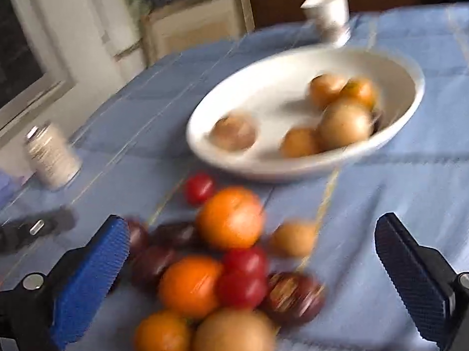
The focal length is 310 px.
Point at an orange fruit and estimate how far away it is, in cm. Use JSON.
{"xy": [230, 219], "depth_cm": 20.5}
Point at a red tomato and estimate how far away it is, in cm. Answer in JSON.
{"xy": [200, 185], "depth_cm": 26.8}
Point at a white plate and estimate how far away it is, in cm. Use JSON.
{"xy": [269, 89], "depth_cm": 42.1}
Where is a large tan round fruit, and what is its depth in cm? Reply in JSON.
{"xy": [233, 343], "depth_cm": 13.6}
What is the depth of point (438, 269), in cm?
6.9
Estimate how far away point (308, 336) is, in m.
0.152
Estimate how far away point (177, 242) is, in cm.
21.5
